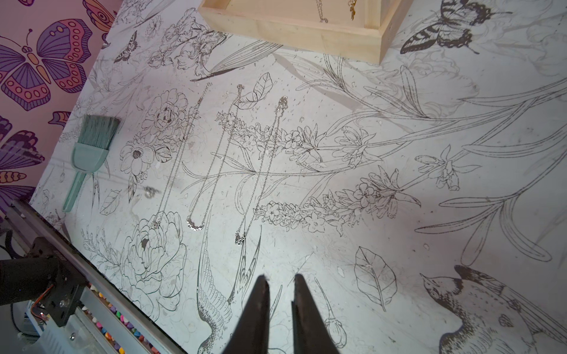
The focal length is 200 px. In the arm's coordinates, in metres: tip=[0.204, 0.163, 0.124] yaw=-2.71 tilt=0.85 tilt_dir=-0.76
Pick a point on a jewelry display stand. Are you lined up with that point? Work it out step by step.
Jewelry display stand: at (314, 25)
Spot straight below the gripper: (326, 264)
Error right in the picture ≈ 0.011 m, ignoring height (the point only appears left of the landing spot because of the viewpoint)
Error up in the picture ≈ 0.242 m
Picture right, in the arm's axes = (cos(yaw), sin(yaw)) = (cos(-2.71), sin(-2.71)) = (-0.908, -0.418)
Picture up, in the arm's axes = (-sin(yaw), cos(yaw)) = (0.418, -0.908)
Move = error right * picture right + error up * picture up = 0.011 * (-0.908, -0.418) + 0.242 * (0.418, -0.908) = (0.091, -0.224) m
Goal = tip + move = (0.204, 0.163) + (0.091, -0.224) = (0.295, -0.061) m
Distance to move = sqrt(0.091^2 + (-0.224)^2) = 0.242 m
Lined up (within 0.02 m)? 0.242 >= 0.02, so no
